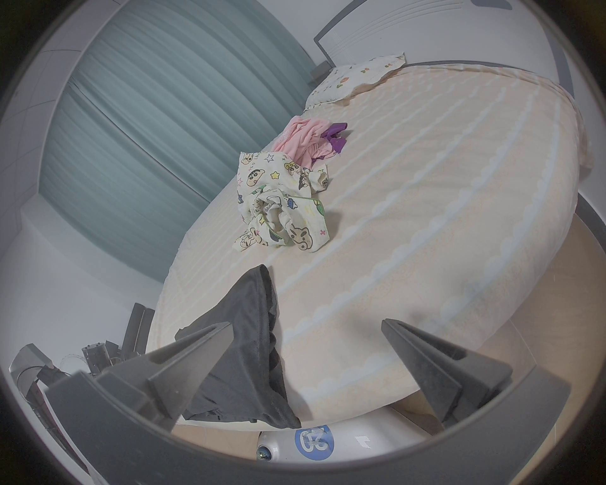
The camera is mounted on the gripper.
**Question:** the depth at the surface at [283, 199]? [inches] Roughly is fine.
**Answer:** 10 in.

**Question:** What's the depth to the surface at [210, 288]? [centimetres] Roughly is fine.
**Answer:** 42 cm from the camera.

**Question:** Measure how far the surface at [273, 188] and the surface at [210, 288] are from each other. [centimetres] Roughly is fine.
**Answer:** About 33 cm.

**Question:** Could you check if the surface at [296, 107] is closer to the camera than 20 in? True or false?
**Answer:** False.

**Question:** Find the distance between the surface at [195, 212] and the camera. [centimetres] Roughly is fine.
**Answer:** About 161 cm from the camera.

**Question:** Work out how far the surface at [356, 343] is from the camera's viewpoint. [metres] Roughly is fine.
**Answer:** Somewhere near 0.15 m.

